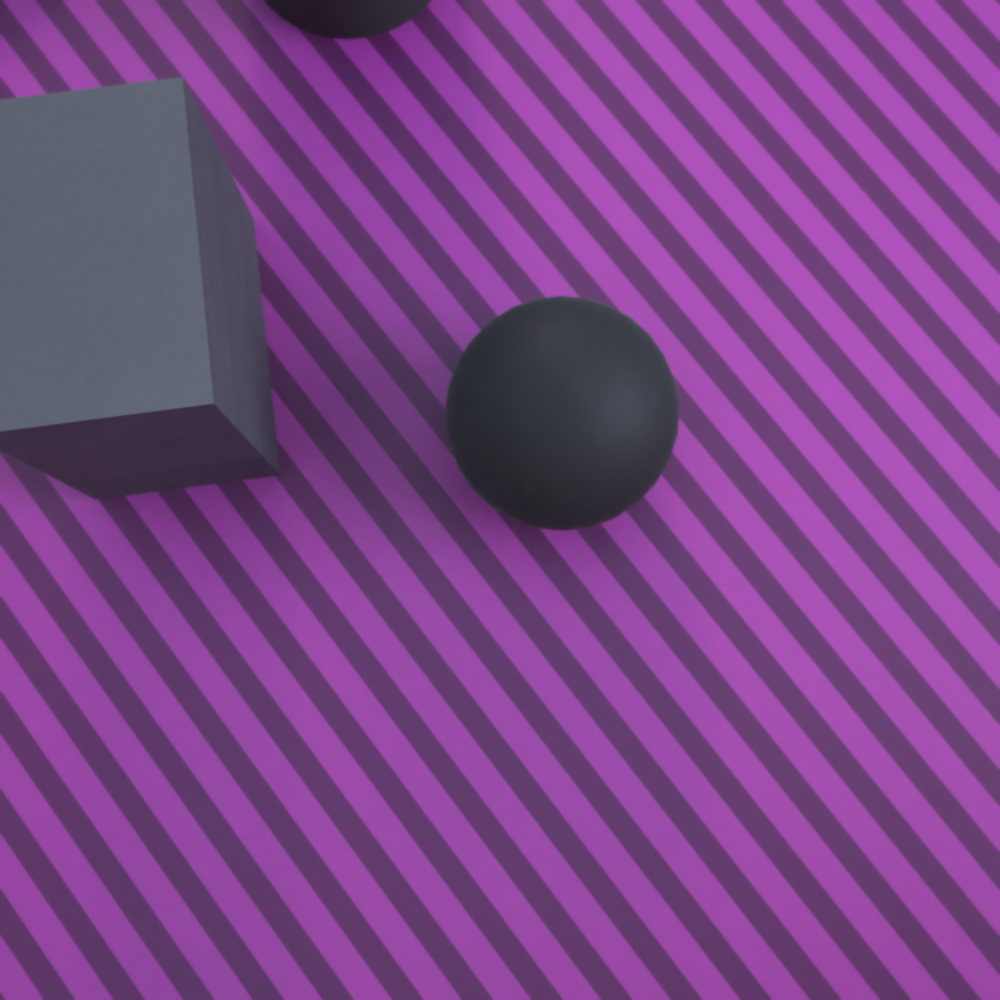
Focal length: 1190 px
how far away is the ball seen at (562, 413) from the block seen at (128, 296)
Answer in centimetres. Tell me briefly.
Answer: I'd say 7.2 centimetres.
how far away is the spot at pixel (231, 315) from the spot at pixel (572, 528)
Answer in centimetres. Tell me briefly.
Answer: I'd say 7.1 centimetres.
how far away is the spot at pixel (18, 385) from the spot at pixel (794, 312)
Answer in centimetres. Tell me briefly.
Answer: I'd say 15.0 centimetres.
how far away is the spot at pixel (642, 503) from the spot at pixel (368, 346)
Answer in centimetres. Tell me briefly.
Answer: I'd say 6.4 centimetres.
